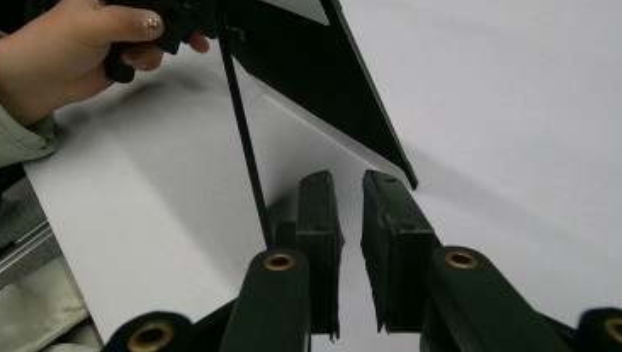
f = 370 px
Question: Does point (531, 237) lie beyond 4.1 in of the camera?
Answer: Yes.

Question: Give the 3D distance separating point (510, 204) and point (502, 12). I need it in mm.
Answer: 188 mm.

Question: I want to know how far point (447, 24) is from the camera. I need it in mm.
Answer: 309 mm.

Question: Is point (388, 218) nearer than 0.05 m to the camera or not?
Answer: No.

